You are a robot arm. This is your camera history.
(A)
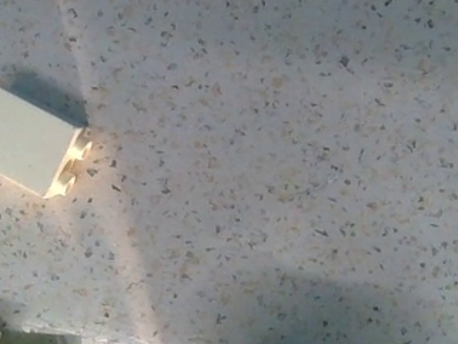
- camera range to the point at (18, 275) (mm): 235
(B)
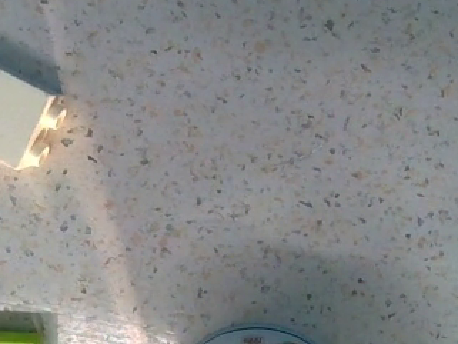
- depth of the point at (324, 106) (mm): 216
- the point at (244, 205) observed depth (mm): 221
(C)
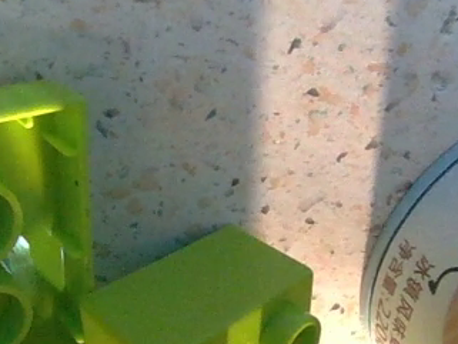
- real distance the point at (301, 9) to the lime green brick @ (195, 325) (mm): 50
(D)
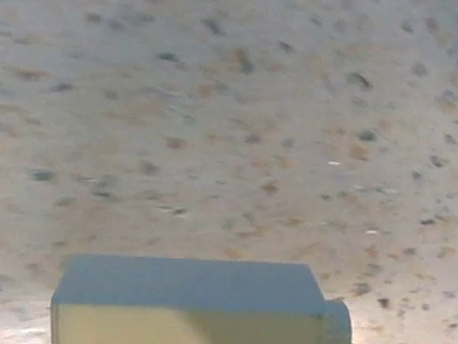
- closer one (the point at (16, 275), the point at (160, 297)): point at (160, 297)
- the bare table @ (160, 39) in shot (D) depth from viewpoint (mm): 103
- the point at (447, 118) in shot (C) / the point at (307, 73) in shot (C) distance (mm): 30
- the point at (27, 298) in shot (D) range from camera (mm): 113
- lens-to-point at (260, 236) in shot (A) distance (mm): 229
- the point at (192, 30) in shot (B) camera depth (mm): 212
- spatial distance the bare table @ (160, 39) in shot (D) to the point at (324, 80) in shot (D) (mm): 32
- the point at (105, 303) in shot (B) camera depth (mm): 226
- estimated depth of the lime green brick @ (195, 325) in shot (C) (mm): 76
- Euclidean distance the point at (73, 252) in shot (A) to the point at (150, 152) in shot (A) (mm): 54
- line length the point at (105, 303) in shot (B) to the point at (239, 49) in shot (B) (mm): 115
